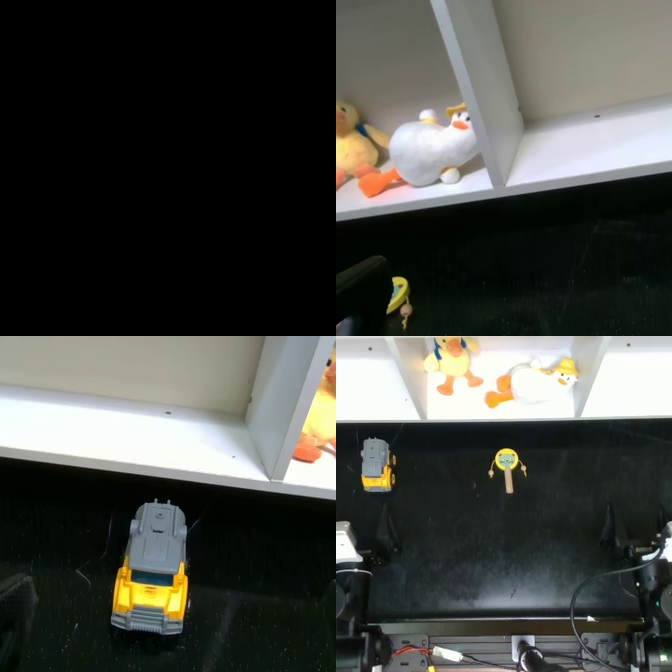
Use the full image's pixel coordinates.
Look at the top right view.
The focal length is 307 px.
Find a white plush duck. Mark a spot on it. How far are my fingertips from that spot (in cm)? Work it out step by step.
Where the fingertips would meet: at (538, 264), depth ≈ 9.9 cm
White plush duck: at (427, 148), depth ≈ 34.1 cm
Forward = object depth - fingertip depth = 34.1 - 9.9 = 24.2 cm
Right of the fingertips ≈ -12.3 cm
Down from the fingertips ≈ -5.5 cm
Total distance = √(forward² + right² + down²) = √(24.2² + (-12.3)² + (-5.5)²) = 27.7 cm
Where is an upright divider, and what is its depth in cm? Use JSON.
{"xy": [477, 84], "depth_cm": 29.1}
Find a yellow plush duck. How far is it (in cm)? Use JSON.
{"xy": [341, 140], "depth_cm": 42.8}
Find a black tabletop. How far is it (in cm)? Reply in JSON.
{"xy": [614, 232], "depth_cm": 34.9}
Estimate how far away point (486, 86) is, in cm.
32.1
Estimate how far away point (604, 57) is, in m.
0.45
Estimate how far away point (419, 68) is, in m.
0.43
